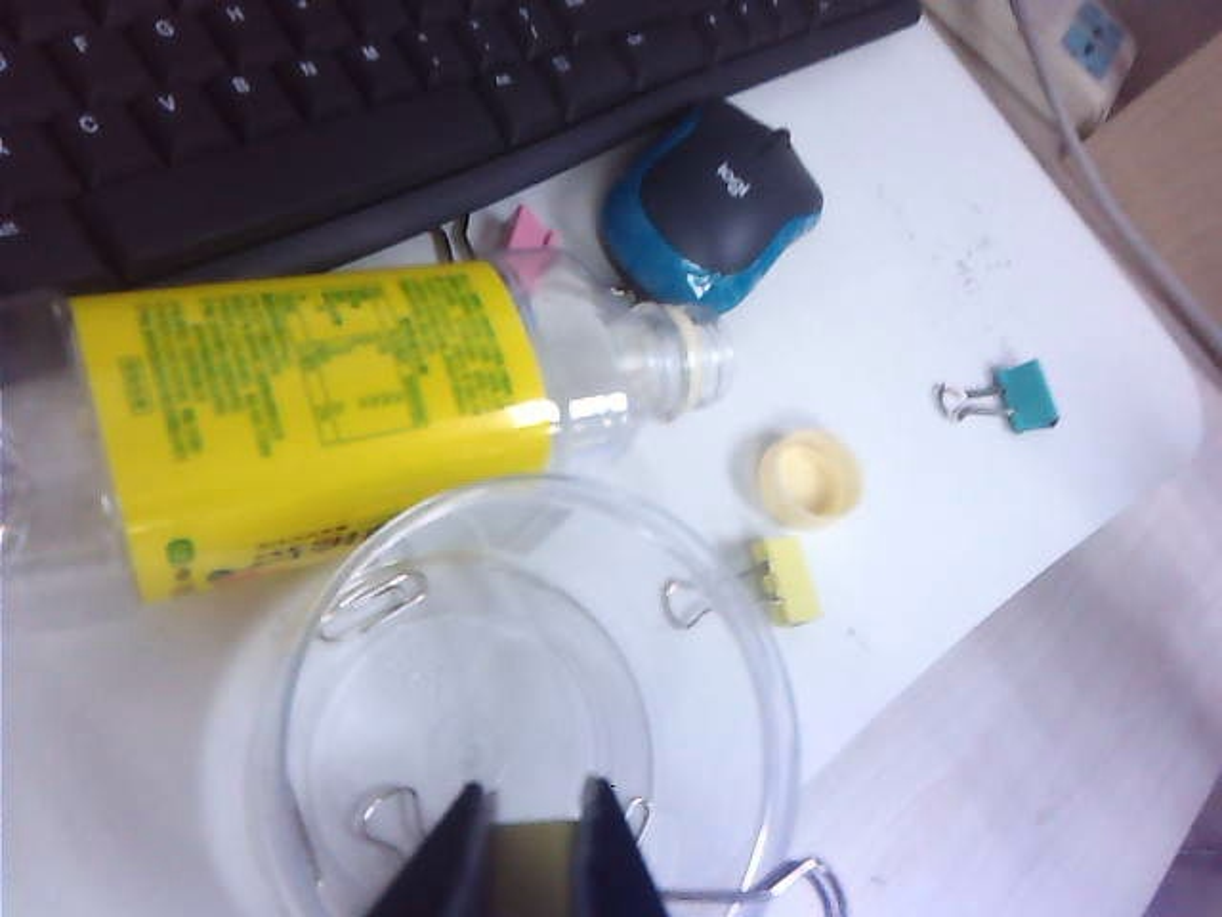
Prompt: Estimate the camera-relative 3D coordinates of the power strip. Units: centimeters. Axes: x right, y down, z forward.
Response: [28.0, -24.8, 52.3]

